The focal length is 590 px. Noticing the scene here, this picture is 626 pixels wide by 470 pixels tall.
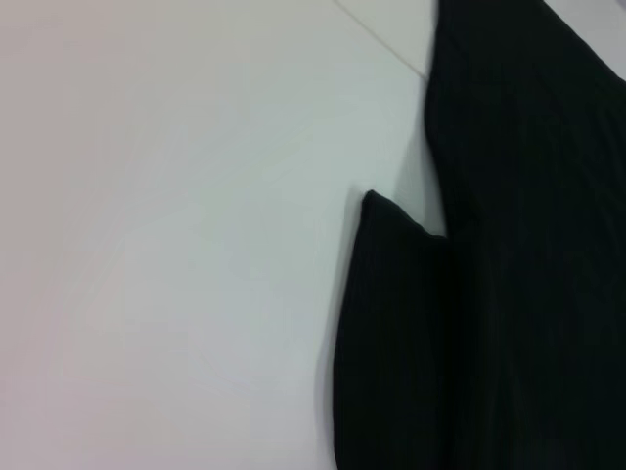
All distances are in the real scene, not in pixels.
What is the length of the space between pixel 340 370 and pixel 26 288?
11.7 cm

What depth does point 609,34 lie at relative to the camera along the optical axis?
2.428 ft

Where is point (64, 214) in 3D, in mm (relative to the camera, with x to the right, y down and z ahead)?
(-77, -7, 190)

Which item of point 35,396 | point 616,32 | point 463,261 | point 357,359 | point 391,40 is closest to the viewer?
point 35,396

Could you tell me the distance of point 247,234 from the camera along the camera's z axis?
0.235 metres

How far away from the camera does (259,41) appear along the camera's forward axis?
0.974ft

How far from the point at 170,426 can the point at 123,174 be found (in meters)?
0.088

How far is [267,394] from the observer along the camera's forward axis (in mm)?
207

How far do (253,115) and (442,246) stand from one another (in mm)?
121

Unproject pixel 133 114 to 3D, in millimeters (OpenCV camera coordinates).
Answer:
(-65, -47, 227)

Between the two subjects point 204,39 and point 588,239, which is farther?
point 588,239

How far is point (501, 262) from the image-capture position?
0.336 metres

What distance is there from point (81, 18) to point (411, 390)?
7.84 inches

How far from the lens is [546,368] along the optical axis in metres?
0.318

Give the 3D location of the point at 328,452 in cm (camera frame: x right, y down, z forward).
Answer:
(0.8, 7.6, 21.2)

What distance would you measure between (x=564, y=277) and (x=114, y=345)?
295 millimetres

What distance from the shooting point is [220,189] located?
0.776ft

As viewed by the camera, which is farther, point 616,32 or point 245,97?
point 616,32

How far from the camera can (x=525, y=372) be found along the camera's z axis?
1.000 feet

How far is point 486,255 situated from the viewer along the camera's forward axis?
32.5 centimetres

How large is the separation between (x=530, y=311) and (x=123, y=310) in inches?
9.26

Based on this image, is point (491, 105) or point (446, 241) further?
point (491, 105)

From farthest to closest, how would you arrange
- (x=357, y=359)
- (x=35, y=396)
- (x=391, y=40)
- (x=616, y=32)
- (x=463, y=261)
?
(x=616, y=32)
(x=391, y=40)
(x=463, y=261)
(x=357, y=359)
(x=35, y=396)
